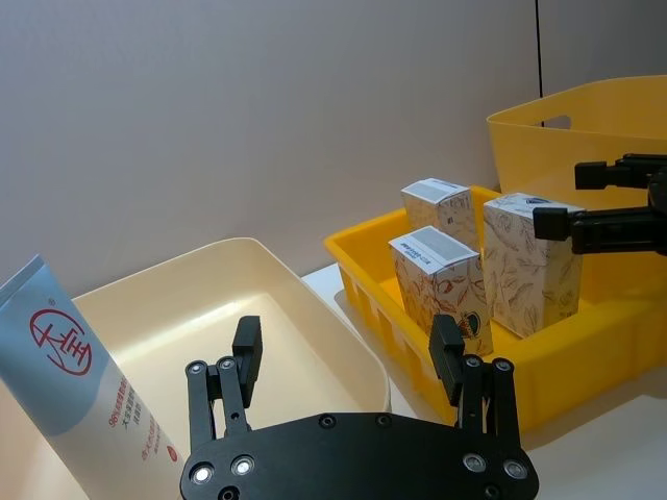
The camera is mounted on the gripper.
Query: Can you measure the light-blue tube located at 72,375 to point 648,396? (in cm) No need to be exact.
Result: roughly 32 cm
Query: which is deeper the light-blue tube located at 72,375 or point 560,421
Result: point 560,421
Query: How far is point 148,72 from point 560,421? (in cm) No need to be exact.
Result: roughly 44 cm
